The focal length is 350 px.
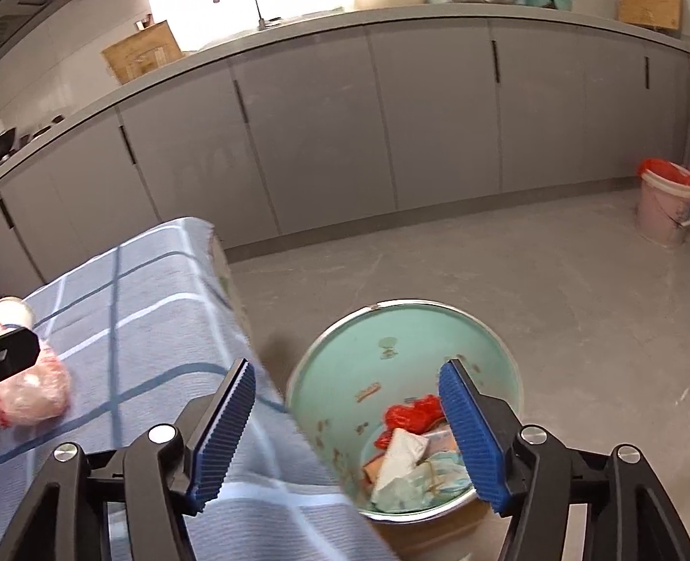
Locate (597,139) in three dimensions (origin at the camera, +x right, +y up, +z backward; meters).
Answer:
(1.019, 0.566, -1.079)

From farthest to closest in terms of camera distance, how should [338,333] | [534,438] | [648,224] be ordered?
[648,224] → [338,333] → [534,438]

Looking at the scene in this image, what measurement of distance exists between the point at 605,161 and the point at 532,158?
408 mm

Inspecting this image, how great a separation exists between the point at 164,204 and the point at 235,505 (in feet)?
4.02

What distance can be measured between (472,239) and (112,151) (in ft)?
4.28

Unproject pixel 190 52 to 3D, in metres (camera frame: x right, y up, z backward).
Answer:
(-0.711, 1.041, -1.265)

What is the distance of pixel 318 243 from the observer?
51.56 inches

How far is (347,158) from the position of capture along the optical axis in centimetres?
111.1

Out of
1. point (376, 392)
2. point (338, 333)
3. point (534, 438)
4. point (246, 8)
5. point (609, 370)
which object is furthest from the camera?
point (246, 8)

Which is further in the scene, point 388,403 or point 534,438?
point 388,403

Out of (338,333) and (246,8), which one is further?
(246,8)

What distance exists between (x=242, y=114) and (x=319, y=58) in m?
0.30

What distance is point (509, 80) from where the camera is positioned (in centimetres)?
96.0

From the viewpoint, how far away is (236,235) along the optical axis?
1247 millimetres

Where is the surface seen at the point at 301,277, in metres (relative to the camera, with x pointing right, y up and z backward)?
(-0.143, 0.010, -1.173)

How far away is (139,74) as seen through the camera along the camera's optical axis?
118.9 cm

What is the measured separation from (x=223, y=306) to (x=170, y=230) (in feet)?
0.57

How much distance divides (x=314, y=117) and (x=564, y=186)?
101.5 cm

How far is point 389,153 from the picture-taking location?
111.0 cm

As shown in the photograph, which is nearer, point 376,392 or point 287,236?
point 376,392

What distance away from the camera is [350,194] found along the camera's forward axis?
1.19m

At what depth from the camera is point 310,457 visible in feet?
0.78

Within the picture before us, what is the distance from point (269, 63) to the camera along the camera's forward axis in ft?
2.96
